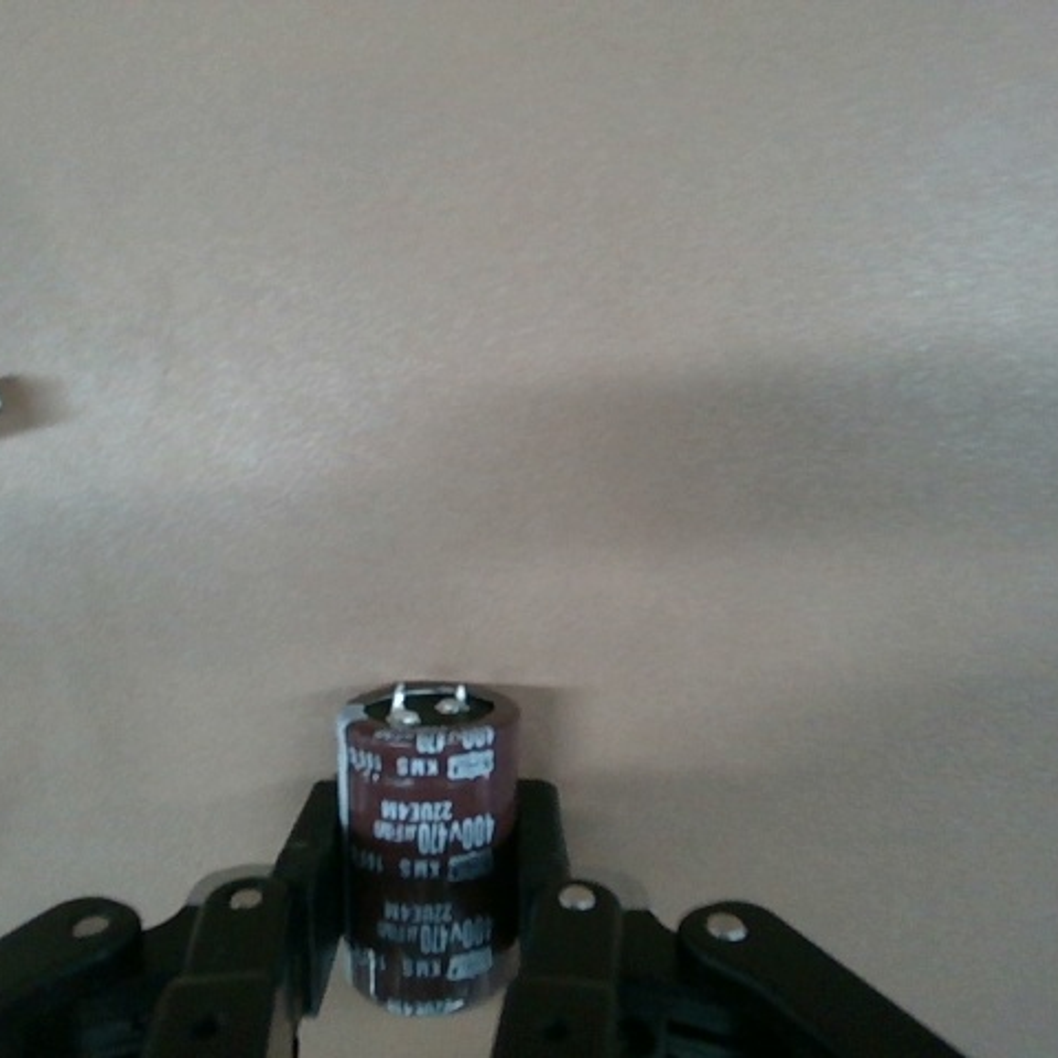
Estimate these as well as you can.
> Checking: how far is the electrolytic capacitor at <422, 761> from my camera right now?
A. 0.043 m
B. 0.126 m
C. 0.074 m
B. 0.126 m
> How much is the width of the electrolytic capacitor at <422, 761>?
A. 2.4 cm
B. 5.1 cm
A. 2.4 cm
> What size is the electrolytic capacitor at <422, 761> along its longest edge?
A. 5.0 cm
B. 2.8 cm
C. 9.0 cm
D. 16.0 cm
A. 5.0 cm
